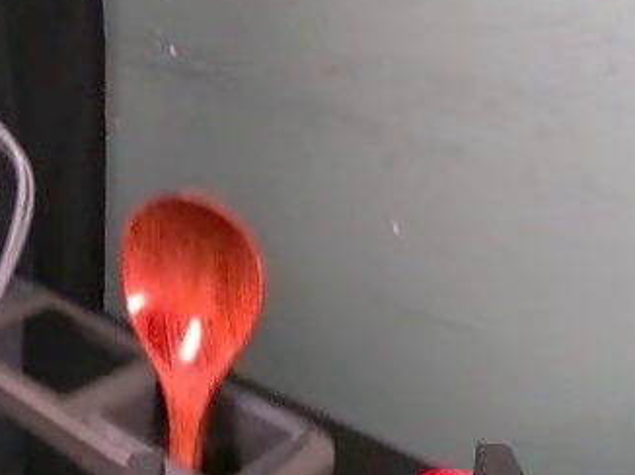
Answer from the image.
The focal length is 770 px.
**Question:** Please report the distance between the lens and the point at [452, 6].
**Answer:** ~74 cm

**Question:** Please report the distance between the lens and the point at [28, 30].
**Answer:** ~91 cm

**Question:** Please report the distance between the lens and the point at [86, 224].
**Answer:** ~103 cm

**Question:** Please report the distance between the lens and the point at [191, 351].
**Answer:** ~29 cm

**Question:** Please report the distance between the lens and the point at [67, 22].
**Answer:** ~93 cm

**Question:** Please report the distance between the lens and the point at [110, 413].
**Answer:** ~28 cm

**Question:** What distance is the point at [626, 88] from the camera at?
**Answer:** ~69 cm

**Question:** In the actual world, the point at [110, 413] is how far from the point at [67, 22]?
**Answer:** ~77 cm

